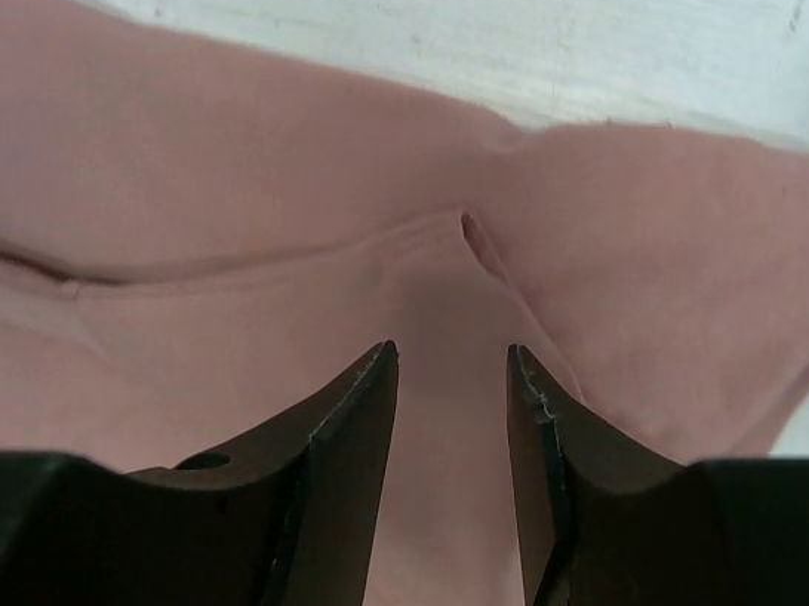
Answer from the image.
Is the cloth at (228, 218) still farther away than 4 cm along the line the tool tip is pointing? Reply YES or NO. YES
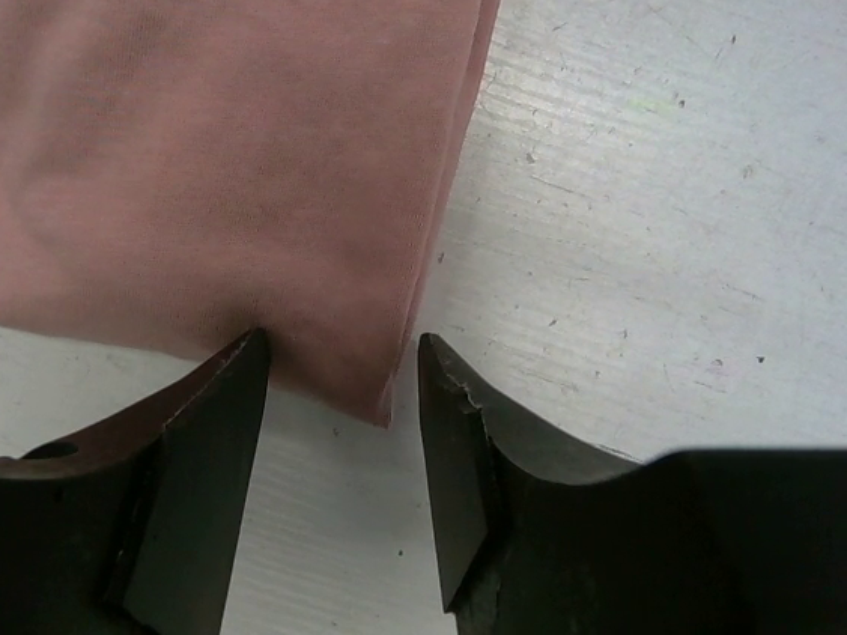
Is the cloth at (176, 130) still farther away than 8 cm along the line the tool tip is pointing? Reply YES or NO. NO
